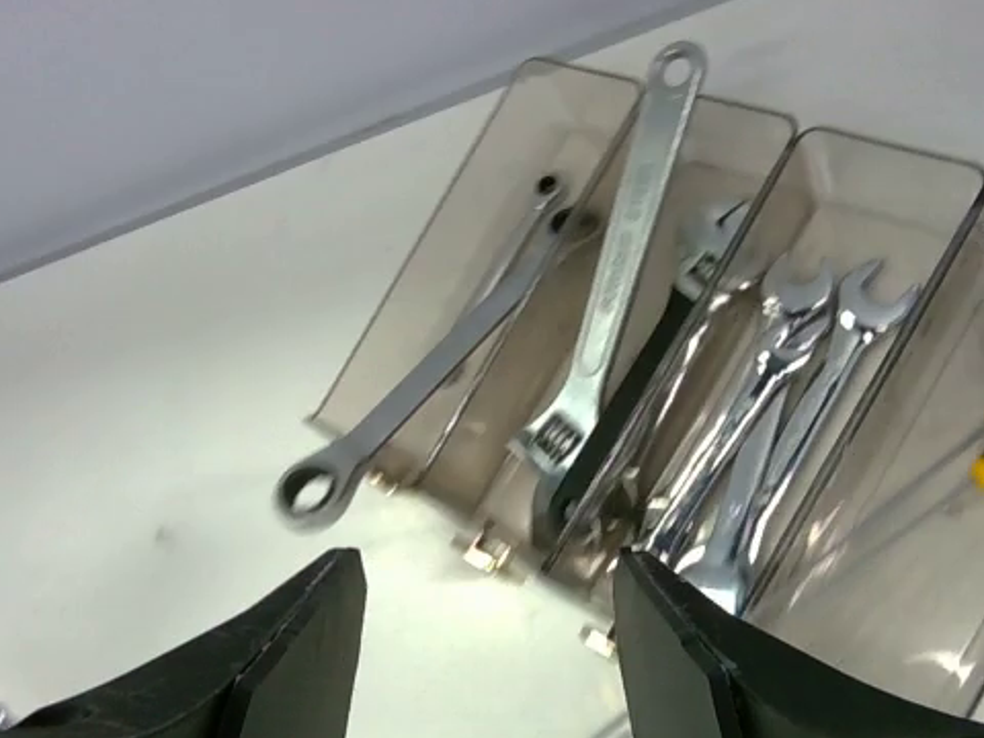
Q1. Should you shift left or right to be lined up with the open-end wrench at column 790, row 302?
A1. Right

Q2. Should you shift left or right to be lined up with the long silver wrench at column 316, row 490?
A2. Left

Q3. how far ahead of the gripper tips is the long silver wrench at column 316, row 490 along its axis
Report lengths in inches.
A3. Approx. 6 inches

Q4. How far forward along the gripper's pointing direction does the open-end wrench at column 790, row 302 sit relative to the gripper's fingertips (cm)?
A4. Approx. 22 centimetres

